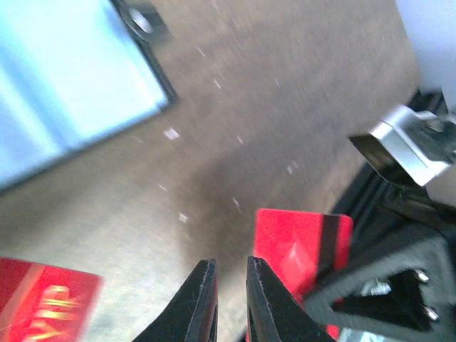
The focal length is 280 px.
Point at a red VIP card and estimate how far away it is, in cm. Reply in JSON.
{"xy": [300, 244], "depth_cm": 15.9}
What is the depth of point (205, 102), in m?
0.220
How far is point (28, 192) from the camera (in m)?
0.148
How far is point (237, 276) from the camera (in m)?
0.221
